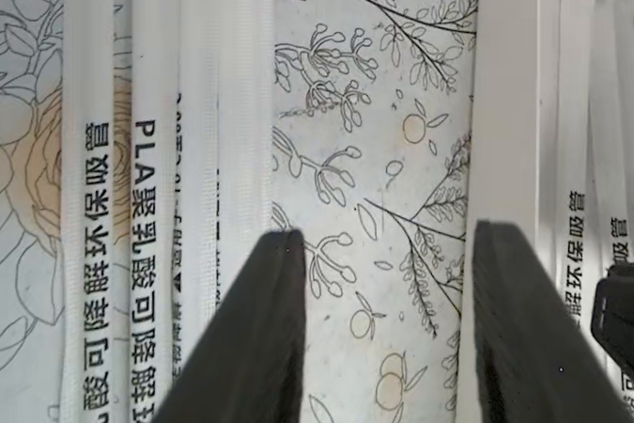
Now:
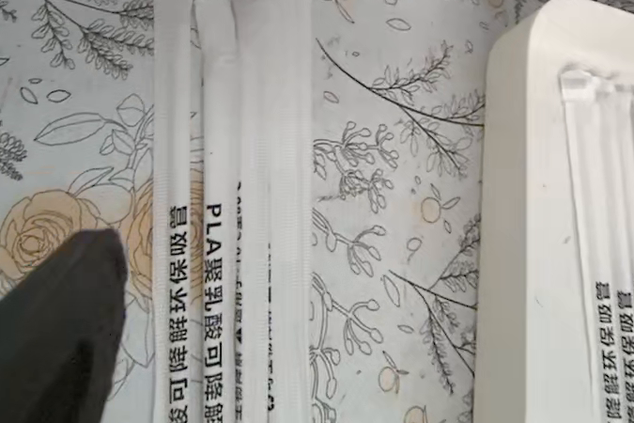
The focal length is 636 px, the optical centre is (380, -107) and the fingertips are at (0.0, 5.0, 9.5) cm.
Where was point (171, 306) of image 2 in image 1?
[87, 248]
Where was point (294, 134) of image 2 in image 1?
[251, 36]
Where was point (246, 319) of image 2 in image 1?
[187, 261]
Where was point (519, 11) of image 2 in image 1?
out of view
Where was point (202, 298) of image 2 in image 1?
[129, 237]
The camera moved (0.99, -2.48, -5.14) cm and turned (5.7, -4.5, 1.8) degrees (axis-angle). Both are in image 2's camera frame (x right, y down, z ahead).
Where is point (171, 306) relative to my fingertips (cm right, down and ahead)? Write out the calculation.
In image 1: (87, 248)
Lens distortion: small
Corrected for the turn = (87, 248) rotated by (-5.7, 4.5, -1.8) degrees = (142, 331)
Disparity in x = 142 − 171 = -29 px
Pixels from centre = 142 − 380 = -238 px
Depth = (focal length × move right − pixels from centre × move ahead) / disparity = (636 × 0.99 − (-238) × (-5.14)) / (-29) = (629.64 − 1223.32) / (-29) = -593.68 / (-29) = 20.5 cm
Right of the camera ≈ -6.8 cm
Down from the camera ≈ 12.4 cm
From the fingertips = (right, down, depth) − fingertips = (-6.8, 12.4, 20.5) − (0.0, 5.0, 9.5) = (-6.8, 7.4, 11.0) cm
Would closing now pinch that exact spot? no
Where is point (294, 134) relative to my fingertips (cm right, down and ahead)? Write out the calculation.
In image 1: (251, 36)
Lens distortion: small, but non-square pixels can throw off triangulation
Depth by eye ≈ 23.4 cm
Right of the camera ≈ -3.2 cm
Down from the camera ≈ 8.3 cm
From the fingertips = (right, down, depth) − fingertips = (-3.2, 8.3, 23.4) − (0.0, 5.0, 9.5) = (-3.2, 3.3, 13.9) cm
Would closing now pinch that exact spot? no
